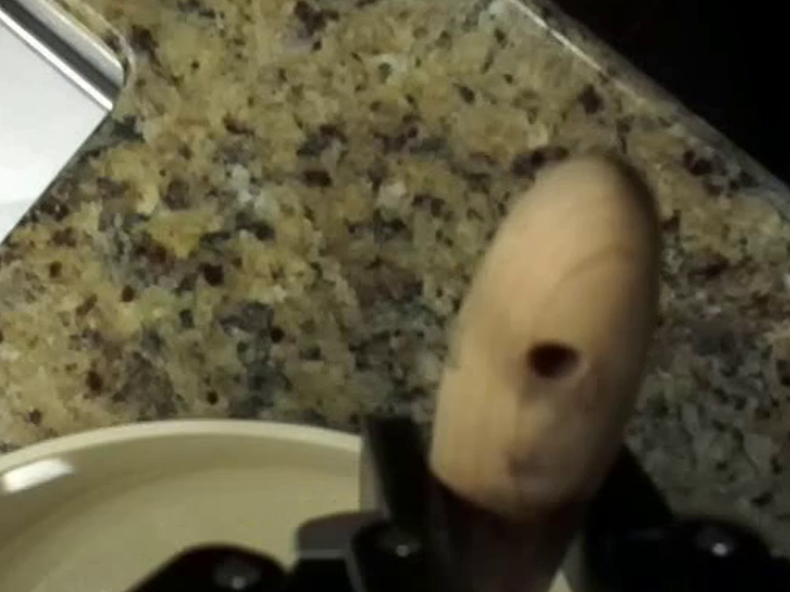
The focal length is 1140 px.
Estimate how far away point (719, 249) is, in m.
0.33
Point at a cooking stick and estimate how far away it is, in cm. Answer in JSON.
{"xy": [540, 412], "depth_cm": 13.6}
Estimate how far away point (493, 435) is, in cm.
14.1
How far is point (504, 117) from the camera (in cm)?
33.2
